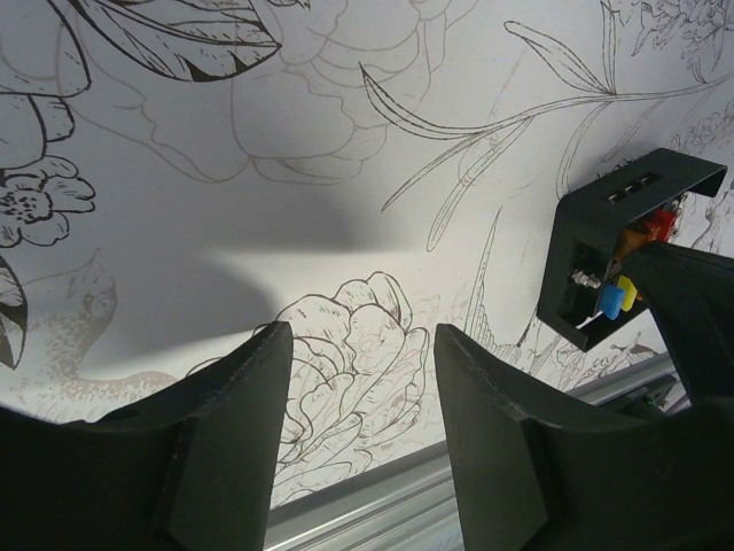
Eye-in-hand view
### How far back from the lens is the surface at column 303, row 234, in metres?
It's roughly 0.145 m from the lens.

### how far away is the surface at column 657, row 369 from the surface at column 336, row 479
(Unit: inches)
Estimated: 15.8 in.

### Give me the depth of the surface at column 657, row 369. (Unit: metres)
Its depth is about 0.471 m.

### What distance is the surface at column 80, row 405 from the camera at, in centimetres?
Roughly 13.2 cm from the viewpoint.

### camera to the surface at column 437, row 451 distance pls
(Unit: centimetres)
Maybe 29.3 cm.

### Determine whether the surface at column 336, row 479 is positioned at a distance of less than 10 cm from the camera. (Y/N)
N

